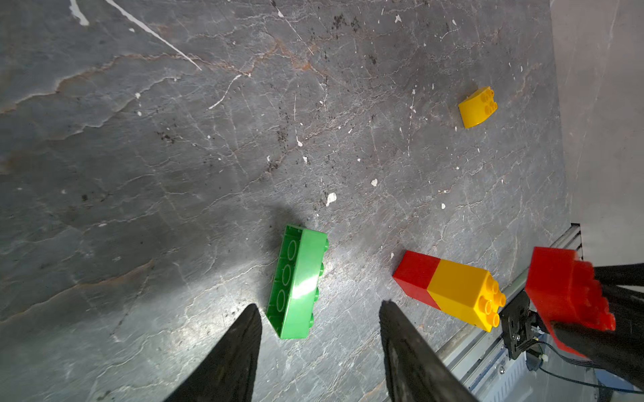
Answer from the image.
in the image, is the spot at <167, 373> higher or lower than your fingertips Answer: lower
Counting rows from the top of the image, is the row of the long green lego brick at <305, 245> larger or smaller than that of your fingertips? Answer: smaller
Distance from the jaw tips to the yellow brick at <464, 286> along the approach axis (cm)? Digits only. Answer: 6.2
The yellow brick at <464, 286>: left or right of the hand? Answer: right
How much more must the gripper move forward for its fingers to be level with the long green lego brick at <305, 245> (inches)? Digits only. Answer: 2.0
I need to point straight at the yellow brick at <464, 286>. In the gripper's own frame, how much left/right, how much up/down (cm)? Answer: 11.1 right; 5.2 down
